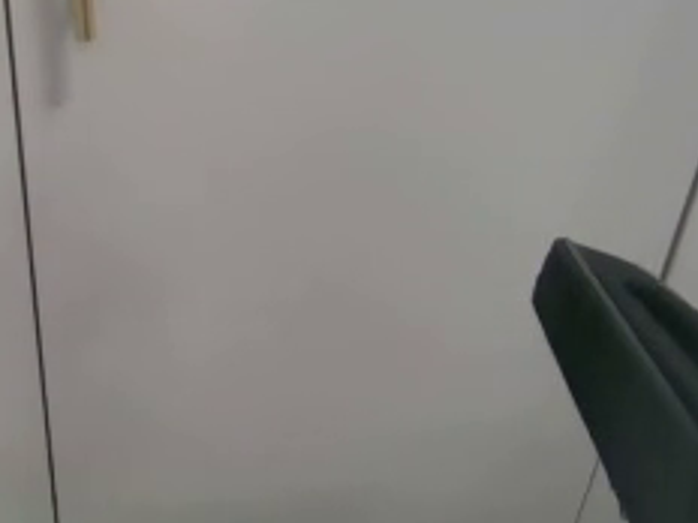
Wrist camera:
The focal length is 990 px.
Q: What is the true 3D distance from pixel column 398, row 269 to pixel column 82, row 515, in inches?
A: approx 10 inches
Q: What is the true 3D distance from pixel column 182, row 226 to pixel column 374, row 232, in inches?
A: approx 4 inches
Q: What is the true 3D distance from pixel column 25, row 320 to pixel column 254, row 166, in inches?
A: approx 6 inches
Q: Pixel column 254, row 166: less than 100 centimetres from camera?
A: Yes.
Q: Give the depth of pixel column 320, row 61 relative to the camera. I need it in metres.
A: Roughly 0.50 metres from the viewpoint.
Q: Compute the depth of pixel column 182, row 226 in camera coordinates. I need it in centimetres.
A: Maybe 53 centimetres.
